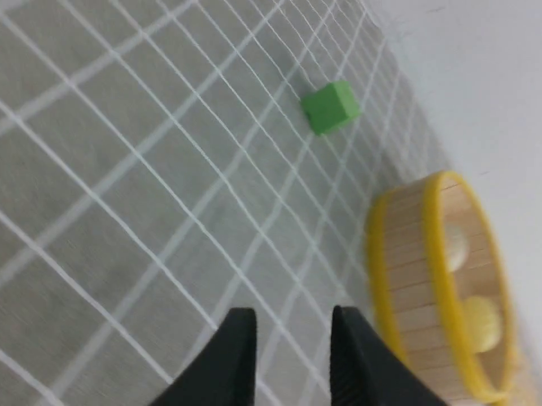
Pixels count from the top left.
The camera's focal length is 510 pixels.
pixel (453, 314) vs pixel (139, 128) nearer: pixel (139, 128)
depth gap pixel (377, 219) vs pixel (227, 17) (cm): 6.9
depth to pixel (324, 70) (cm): 50.2
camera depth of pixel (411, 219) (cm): 43.1
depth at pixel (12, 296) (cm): 18.2
